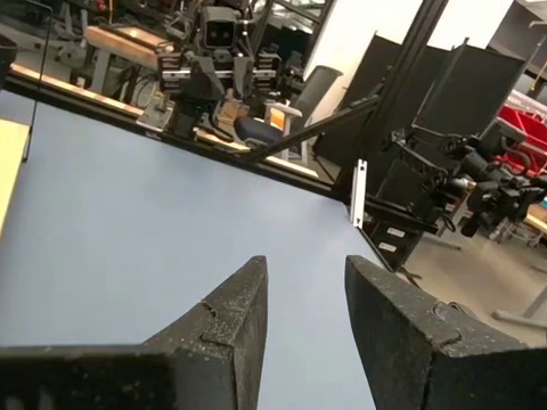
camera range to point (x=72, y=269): 0.323 m
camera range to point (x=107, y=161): 0.545 m
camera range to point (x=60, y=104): 0.685 m
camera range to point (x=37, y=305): 0.275 m
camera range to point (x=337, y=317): 0.444 m
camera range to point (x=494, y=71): 2.930 m
